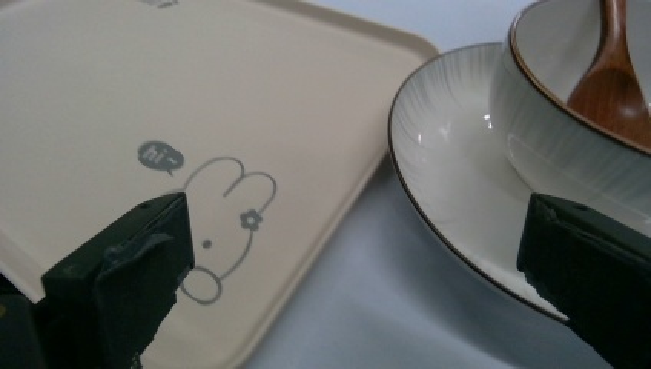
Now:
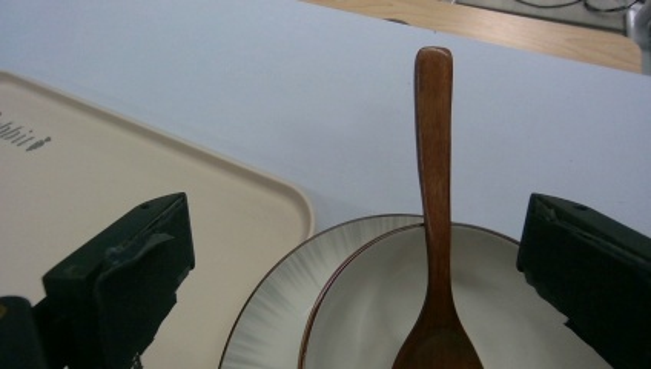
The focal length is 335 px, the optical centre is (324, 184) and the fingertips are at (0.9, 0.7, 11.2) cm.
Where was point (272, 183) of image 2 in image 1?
[392, 36]
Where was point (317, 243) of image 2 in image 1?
[452, 59]
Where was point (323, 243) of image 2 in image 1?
[459, 59]
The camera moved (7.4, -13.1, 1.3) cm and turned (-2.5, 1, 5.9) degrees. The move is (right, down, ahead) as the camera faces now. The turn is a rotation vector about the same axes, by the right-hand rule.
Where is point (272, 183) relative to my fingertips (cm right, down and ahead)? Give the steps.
Same point in image 1: (392, 36)
Lens distortion: small
With the camera's turn undone = (392, 36) rotated by (2.5, -1, -5.9) degrees = (371, 13)
Shift in y = 13 - 183 = -170 px
Pixels from centre = 13 - 184 = -171 px
Depth = (focal length * move down - pixels from centre * move ahead) / shift = (335 * (-13.1) - (-171) * 1.3) / (-170) = (-4388.5 - (-222.3)) / (-170) = -4166.2 / (-170) = 24.5 cm
Right of the camera = (x - centre x) * depth / focal length = (272 - 324) * 24.5 / 335 = -3.8 cm
Down from the camera = (y - centre y) * depth / focal length = (183 - 184) * 24.5 / 335 = -0.1 cm
Offset = (right, down, depth) - fingertips = (-3.8, -0.1, 24.5) - (0.9, 0.7, 11.2) = (-4.7, -0.8, 13.3) cm
Between the fingers? no
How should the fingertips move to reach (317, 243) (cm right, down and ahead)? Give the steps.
Same point in image 1: (452, 59)
Lens distortion: small
With the camera's turn undone = (452, 59) rotated by (2.5, -1, -5.9) degrees = (433, 30)
Shift in y = 30 - 243 = -213 px
Pixels from centre = 30 - 184 = -154 px
Depth = (focal length * move down - pixels from centre * move ahead) / shift = (335 * (-13.1) - (-154) * 1.3) / (-213) = (-4388.5 - (-200.2)) / (-213) = -4188.3 / (-213) = 19.7 cm
Right of the camera = (x - centre x) * depth / focal length = (317 - 324) * 19.7 / 335 = -0.4 cm
Down from the camera = (y - centre y) * depth / focal length = (243 - 184) * 19.7 / 335 = 3.5 cm
Offset = (right, down, depth) - fingertips = (-0.4, 3.5, 19.7) - (0.9, 0.7, 11.2) = (-1.3, 2.8, 8.5) cm
Between the fingers? no
